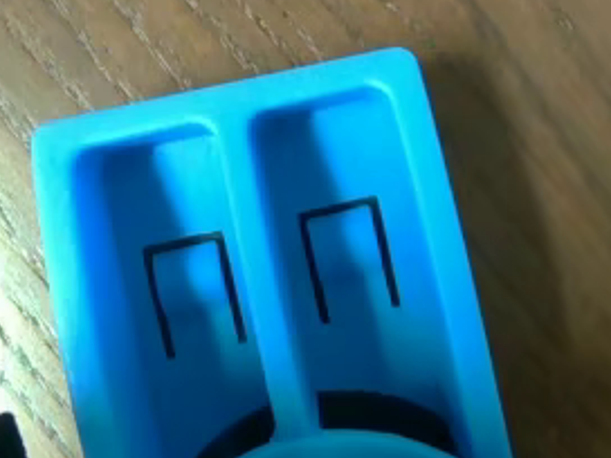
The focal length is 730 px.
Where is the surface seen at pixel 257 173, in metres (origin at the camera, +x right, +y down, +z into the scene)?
(-0.006, -0.007, 0.094)

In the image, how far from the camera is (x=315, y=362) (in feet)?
0.313

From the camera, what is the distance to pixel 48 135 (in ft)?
0.313

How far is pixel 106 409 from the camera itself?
0.093 m

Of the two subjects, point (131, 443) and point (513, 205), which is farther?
point (513, 205)

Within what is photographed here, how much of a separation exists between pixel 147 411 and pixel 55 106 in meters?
0.050

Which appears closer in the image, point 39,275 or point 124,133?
point 124,133

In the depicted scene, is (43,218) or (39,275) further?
(39,275)

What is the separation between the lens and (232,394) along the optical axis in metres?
0.097

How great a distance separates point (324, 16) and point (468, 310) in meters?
0.052

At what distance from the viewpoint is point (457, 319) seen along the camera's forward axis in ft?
0.298

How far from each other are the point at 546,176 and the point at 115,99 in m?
0.069

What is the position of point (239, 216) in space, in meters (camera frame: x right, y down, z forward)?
(-0.008, -0.002, 0.093)

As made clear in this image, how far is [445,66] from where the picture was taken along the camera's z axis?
113mm

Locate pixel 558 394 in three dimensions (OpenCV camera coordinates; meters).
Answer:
(0.041, 0.026, 0.115)

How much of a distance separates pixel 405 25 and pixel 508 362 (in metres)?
0.056

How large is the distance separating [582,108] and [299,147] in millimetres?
48

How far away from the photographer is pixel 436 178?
9.2 centimetres

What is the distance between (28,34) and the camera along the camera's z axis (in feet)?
0.374

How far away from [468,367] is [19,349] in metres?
0.069

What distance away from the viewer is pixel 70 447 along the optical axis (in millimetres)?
117
